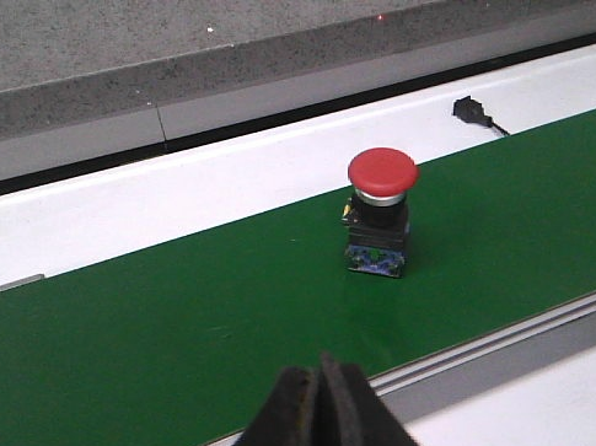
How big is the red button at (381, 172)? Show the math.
Real span ≈ 3.6 cm
Edges: (348, 172), (418, 172)
Span in the image = 418 - 348 = 70 px
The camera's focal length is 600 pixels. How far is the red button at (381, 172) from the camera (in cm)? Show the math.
Distance from the camera = focal length * real span / span in the image = 600 * 3.6 / 70 = 30.9 cm
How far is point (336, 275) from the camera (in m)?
0.375
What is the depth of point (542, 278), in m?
0.367
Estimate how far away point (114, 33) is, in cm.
52.8
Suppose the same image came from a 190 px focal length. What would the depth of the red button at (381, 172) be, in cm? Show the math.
Distance from the camera = focal length * real span / span in the image = 190 * 3.6 / 70 = 9.8 cm
